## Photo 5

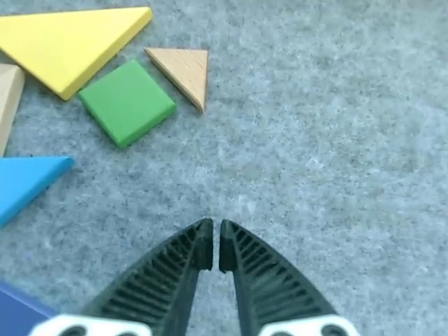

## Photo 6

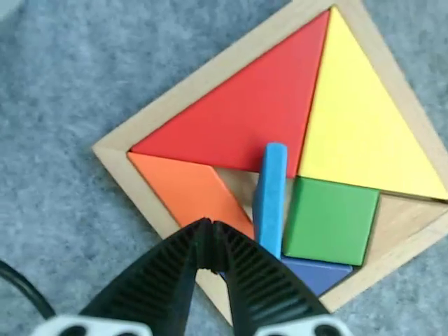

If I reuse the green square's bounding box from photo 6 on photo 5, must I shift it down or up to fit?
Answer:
Up.
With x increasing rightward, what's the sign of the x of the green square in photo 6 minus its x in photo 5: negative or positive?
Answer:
Positive.
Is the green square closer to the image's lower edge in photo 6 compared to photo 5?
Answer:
Yes.
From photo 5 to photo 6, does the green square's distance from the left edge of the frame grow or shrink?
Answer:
Grow.
